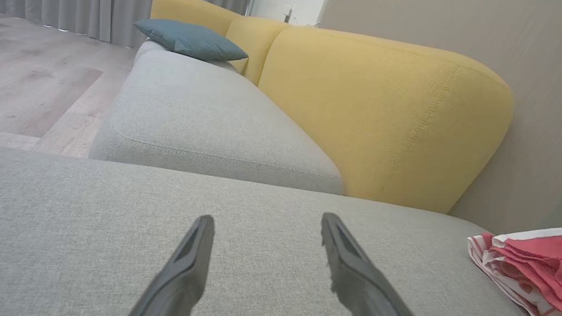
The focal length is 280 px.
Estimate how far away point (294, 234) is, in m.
0.302
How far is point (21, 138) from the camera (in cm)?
94.0
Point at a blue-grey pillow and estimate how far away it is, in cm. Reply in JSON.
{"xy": [191, 40], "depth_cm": 140.8}
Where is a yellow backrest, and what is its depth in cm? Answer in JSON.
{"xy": [401, 106], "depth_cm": 61.7}
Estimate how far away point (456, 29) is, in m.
0.844
